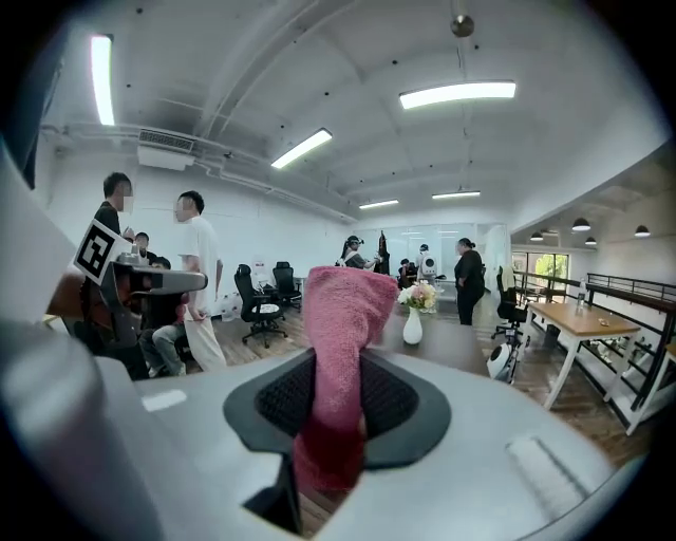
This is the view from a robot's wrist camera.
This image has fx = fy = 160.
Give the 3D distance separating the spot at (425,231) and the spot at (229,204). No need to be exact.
Straight line: 523 cm.
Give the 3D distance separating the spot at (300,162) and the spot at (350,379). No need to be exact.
Straight line: 434 cm.
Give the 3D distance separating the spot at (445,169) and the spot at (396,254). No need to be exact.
Straight line: 284 cm.
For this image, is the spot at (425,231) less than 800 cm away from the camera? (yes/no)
Yes.
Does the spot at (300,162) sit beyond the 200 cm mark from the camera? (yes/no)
Yes.
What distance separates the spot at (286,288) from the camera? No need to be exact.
Close to 359 cm.
